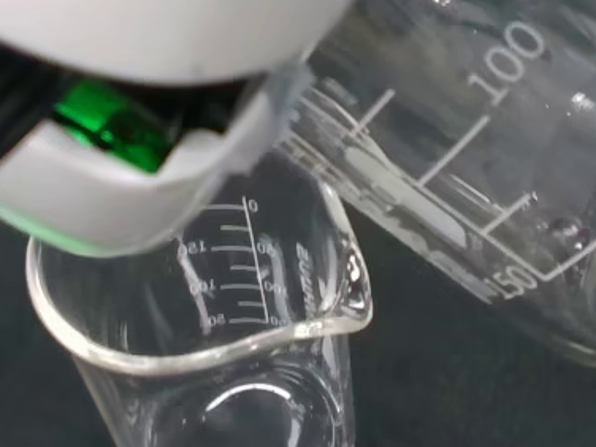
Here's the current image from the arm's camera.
**Question:** How far into the scene is the point at [181, 406], counting from the camera in centimetres? Answer in a sentence.
**Answer:** From the lens, the point at [181, 406] is about 28.2 centimetres away.

**Question:** Depth estimate for the point at [406, 341], please. Answer in centimetres. Answer in a sentence.
**Answer:** The photo places the point at [406, 341] at a depth of 29.7 centimetres.

**Question:** Find the distance between the point at [363, 354] and the camera. Answer in centimetres. Answer in a sentence.
**Answer:** From the viewpoint of this photo, the point at [363, 354] is 29.6 centimetres away.

**Question:** what is distance of the point at [328, 268] to the camera
Answer in centimetres. Answer in a sentence.
**Answer:** In camera coordinates, the point at [328, 268] has a depth of 21.5 centimetres.

**Question:** Is the point at [238, 281] nearer than 60 centimetres to the camera or not?
**Answer:** Yes.

